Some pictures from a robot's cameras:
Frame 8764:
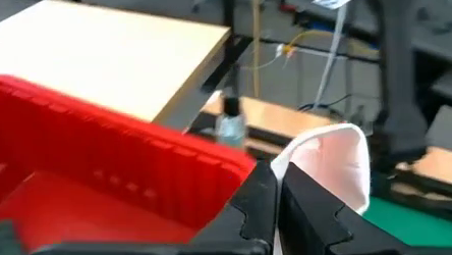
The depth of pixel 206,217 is 48.5 cm.
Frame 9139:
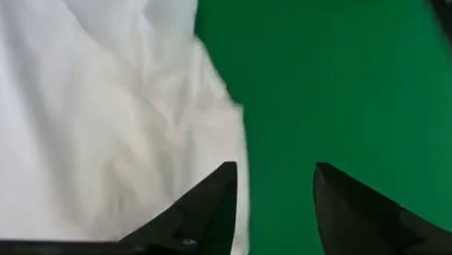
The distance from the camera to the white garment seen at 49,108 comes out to 16.1 cm.
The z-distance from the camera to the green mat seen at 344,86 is 21.6 cm.
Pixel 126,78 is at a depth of 17.8 cm.
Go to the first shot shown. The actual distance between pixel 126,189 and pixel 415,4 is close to 52.0 cm.
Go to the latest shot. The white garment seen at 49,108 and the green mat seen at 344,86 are 17.4 cm apart.
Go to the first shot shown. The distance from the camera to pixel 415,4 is 47.3 cm.
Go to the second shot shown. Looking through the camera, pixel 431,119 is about 20.1 cm away.
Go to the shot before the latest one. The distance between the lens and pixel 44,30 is 102.7 cm.
